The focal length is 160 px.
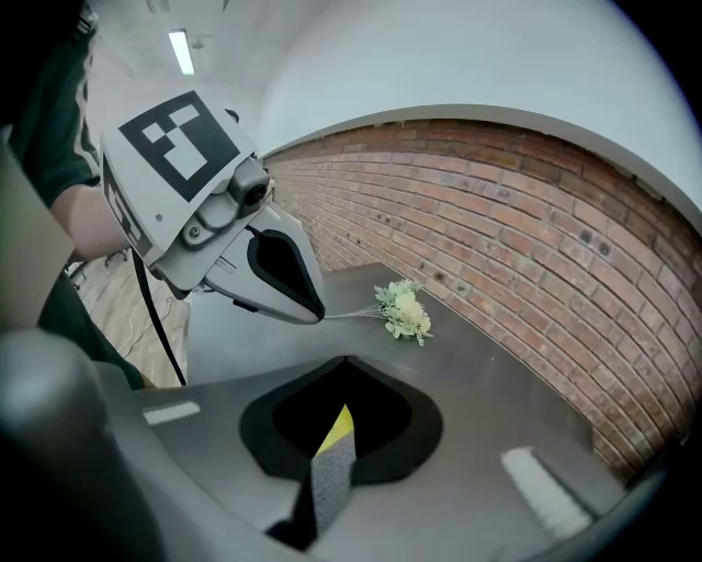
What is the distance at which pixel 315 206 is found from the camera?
129.7 centimetres

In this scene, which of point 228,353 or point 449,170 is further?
point 449,170

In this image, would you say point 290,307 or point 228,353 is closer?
point 290,307

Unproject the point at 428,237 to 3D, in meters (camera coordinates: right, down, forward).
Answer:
(0.313, -0.155, 0.621)

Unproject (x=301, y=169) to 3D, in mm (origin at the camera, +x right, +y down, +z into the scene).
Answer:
(-467, -1026, 1409)

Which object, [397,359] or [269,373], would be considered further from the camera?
[397,359]

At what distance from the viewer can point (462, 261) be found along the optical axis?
1.740ft

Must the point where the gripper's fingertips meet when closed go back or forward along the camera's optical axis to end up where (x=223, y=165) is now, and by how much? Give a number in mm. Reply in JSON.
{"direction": "back", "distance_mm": 22}

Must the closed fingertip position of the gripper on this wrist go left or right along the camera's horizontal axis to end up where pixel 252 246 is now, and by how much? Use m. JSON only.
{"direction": "left", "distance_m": 0.071}

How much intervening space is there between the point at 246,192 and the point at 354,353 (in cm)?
36.8

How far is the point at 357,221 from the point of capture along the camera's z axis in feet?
3.066

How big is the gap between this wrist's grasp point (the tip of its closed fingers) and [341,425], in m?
0.225

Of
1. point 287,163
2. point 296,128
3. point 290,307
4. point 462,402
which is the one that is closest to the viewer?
point 290,307

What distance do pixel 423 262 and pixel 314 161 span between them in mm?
1207

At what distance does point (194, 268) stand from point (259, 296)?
53 mm

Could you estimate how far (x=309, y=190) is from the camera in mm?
1336

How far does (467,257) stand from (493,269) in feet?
0.314

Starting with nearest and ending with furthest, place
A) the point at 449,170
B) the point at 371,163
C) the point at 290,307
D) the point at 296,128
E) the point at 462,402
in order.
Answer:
the point at 290,307 → the point at 462,402 → the point at 449,170 → the point at 371,163 → the point at 296,128

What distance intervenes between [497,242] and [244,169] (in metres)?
0.639

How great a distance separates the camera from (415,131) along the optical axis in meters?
0.541

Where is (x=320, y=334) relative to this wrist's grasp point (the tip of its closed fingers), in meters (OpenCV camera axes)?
(-0.065, 0.090, 0.291)

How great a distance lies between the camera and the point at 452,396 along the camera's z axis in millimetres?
290

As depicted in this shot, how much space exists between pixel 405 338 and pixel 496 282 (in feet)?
1.189

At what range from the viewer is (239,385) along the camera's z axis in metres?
0.245

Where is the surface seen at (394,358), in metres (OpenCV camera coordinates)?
(0.107, 0.197, 0.370)

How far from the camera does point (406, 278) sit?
736mm

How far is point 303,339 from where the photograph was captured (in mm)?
373
